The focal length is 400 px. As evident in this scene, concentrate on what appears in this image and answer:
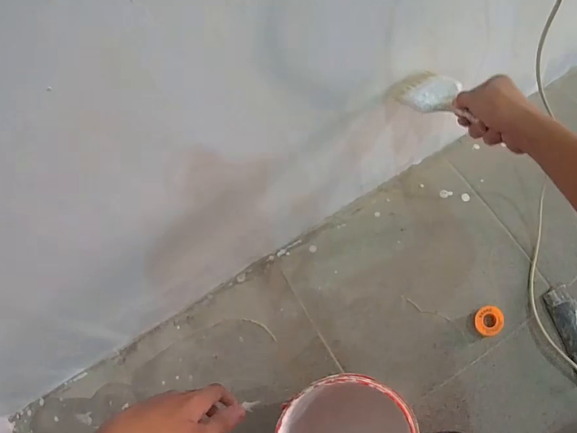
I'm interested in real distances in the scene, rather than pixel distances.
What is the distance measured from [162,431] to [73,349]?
502 millimetres

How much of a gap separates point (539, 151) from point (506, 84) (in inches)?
3.83

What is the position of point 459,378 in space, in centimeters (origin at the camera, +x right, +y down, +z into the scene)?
(28.2, 26.9, 58.4)

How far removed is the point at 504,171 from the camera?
719 mm

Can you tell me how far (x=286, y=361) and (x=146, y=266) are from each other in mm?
291

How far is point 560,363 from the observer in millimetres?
534

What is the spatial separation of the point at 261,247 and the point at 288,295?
104 millimetres

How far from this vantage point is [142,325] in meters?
0.74

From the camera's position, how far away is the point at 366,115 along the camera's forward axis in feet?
1.87

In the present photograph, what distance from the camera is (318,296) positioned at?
2.327ft

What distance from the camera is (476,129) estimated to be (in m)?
0.42

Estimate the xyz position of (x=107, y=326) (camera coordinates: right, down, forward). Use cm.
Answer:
(-34.6, 20.4, 68.6)

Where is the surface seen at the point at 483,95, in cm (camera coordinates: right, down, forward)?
(21.0, -13.4, 38.5)

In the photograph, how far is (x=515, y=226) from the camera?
2.196 feet

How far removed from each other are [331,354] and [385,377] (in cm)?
10.1

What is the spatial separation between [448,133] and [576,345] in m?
0.47

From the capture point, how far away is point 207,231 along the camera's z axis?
625mm

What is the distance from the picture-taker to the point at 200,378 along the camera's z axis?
0.69m
